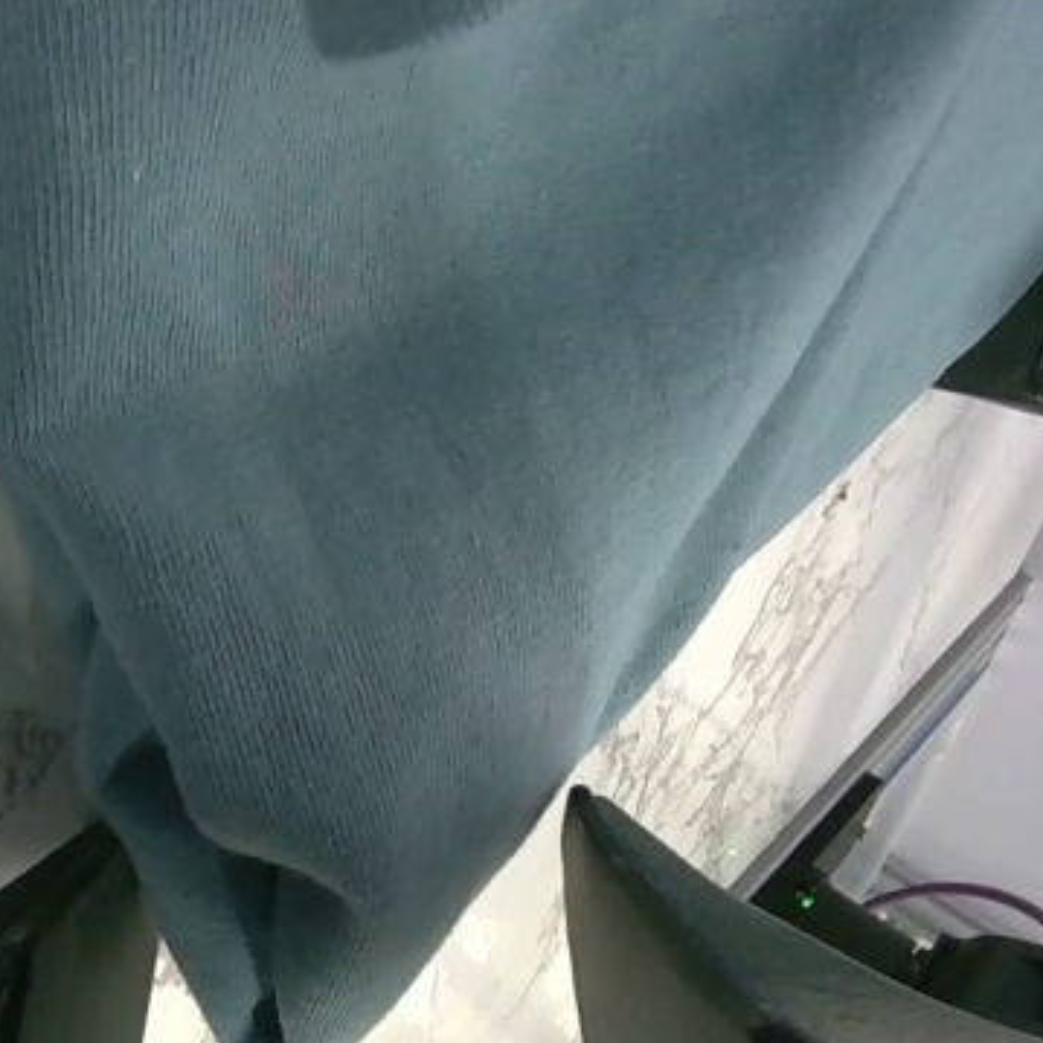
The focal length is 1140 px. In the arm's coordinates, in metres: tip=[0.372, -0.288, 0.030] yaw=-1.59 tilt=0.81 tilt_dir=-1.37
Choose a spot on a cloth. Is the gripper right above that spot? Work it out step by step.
Cloth: pixel (431, 315)
Where the gripper would land: (251, 740)
Error right in the picture ≈ 0.011 m
Error up in the picture ≈ 0.065 m
Picture right, in the arm's axes = (cos(yaw), sin(yaw)) = (cos(-1.59), sin(-1.59)) = (-0.019, -1.000)
Picture up, in the arm's axes = (-sin(yaw), cos(yaw)) = (1.000, -0.019)
Move = error right · picture right + error up · picture up = 0.011 · (-0.019, -1.000) + 0.065 · (1.000, -0.019) = (0.065, -0.012) m
New position = tip + move = (0.372, -0.288) + (0.065, -0.012) = (0.437, -0.300) m
Distance to move = √(0.065² + (-0.012)²) = 0.066 m
Lined up (within 0.02 m)? 0.066 ≥ 0.02, so no
